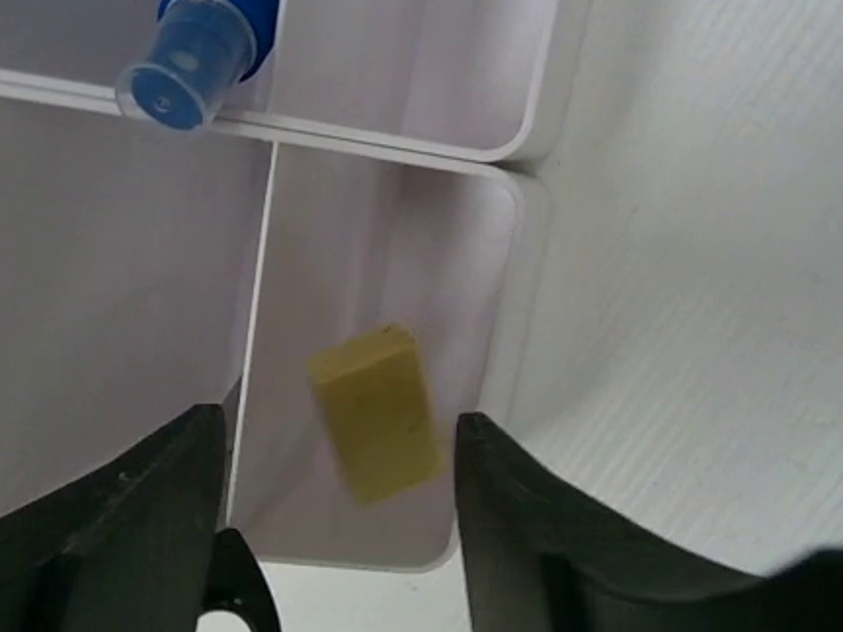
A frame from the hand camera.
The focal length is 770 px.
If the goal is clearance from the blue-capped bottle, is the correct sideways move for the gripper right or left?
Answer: right
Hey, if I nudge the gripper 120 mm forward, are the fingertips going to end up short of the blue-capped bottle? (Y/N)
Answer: N
